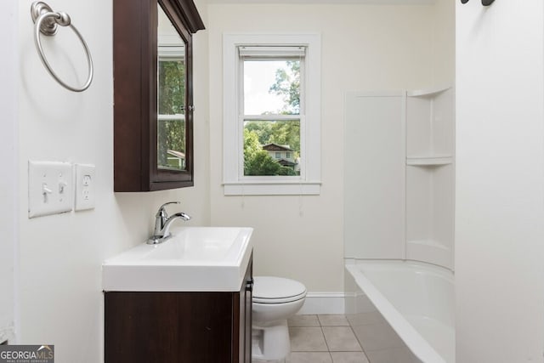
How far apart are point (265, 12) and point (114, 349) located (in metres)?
2.46

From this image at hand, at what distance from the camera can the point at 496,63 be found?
2.72 ft

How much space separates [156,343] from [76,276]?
0.31 metres

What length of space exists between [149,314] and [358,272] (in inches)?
70.9

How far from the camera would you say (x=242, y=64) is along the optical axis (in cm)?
259

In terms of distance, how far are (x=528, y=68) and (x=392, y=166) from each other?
6.16 ft

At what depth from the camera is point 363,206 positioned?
8.40ft

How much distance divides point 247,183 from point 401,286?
145cm

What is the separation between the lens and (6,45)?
0.60 m

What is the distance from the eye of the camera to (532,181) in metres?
0.72

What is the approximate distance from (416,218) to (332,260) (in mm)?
755

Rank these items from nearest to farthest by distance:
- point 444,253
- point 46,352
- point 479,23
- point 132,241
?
1. point 46,352
2. point 479,23
3. point 132,241
4. point 444,253

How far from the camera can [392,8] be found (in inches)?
100

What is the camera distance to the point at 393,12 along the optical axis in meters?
2.55

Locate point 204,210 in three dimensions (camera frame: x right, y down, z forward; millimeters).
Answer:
(-496, 212, 2332)

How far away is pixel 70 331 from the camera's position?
0.80 meters

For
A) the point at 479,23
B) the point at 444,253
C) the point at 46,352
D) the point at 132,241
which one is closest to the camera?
the point at 46,352

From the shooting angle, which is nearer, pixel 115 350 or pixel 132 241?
pixel 115 350

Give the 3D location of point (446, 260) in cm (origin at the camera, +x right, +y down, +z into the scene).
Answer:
(128, 58, 233)

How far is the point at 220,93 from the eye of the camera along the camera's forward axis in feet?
8.31

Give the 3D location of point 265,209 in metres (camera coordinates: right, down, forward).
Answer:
(-0.05, 0.23, 2.56)

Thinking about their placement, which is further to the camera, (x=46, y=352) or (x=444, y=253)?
(x=444, y=253)
